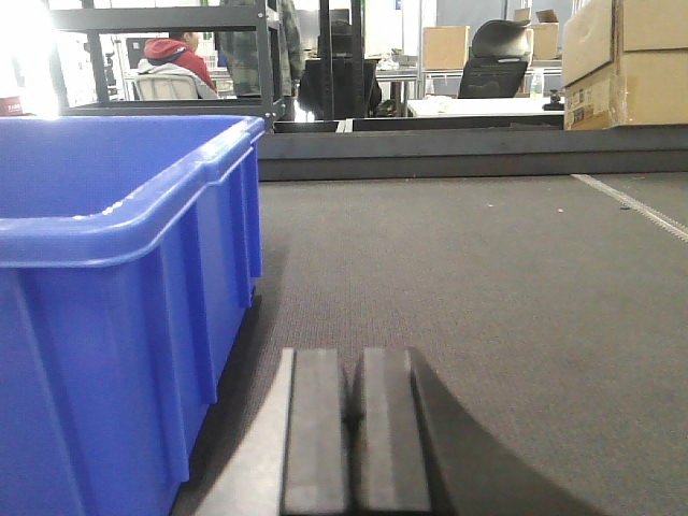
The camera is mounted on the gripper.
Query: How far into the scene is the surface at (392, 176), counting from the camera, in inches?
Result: 37.8 in
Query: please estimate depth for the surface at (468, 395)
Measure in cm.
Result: 37.1 cm
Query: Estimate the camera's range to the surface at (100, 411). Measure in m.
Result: 0.226 m
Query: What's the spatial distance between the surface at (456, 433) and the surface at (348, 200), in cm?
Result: 76.4 cm
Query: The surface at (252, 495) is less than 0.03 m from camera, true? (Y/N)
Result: N
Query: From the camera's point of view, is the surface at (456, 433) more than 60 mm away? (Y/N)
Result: Y
